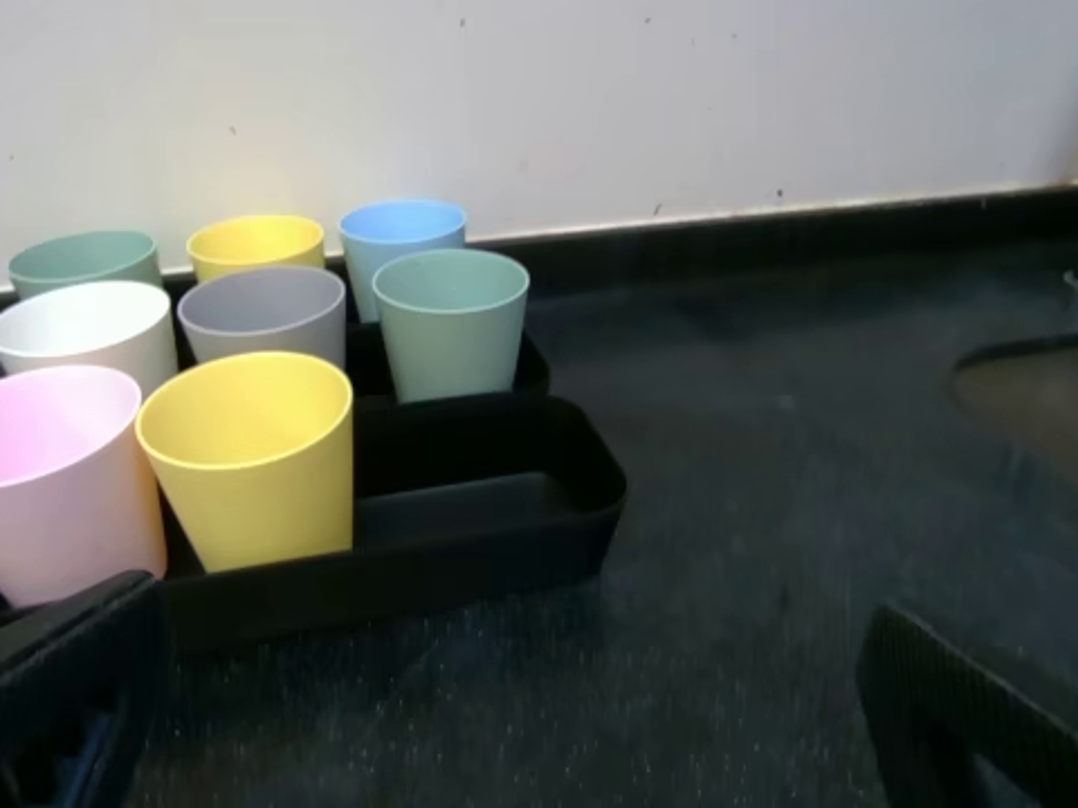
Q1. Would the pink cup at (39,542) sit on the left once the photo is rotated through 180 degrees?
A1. no

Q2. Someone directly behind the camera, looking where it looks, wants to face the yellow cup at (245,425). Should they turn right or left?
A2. left

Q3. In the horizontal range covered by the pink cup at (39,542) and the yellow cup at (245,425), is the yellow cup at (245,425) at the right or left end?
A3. right

